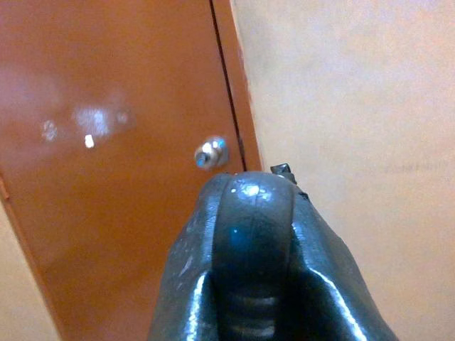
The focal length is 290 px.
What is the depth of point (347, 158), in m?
0.47
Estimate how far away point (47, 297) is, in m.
0.92
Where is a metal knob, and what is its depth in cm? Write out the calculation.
Pixel: (212, 153)
Edge pixels: (194, 158), (227, 148)
Apparent size = sqrt((227 - 194)^2 + (158 - 148)^2) = 34 px
Physical size ≈ 6.8 cm
Depth = focal length * physical size / apparent size = 290 * 6.8 / 34 = 58.0 cm
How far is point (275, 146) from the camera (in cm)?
52.2
